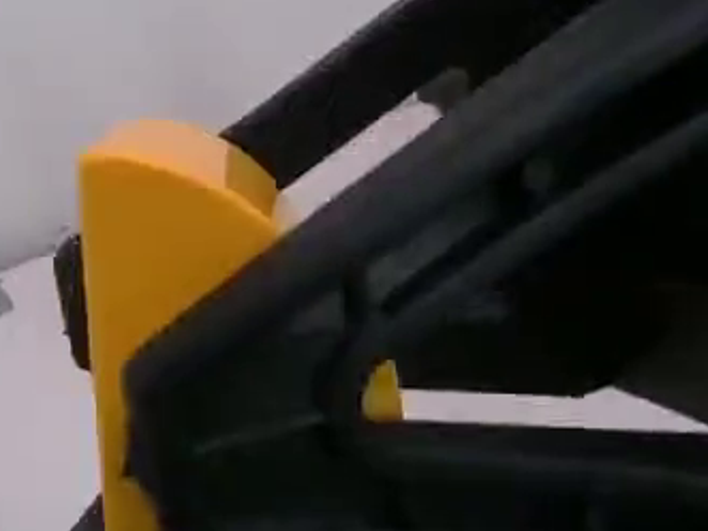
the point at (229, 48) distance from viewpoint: 52.5 cm
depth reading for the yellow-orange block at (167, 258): 6.1 cm
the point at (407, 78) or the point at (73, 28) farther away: the point at (73, 28)
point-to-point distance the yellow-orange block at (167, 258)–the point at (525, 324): 7.7 cm
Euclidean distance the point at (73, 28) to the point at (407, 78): 37.6 cm
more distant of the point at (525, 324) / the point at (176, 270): the point at (525, 324)
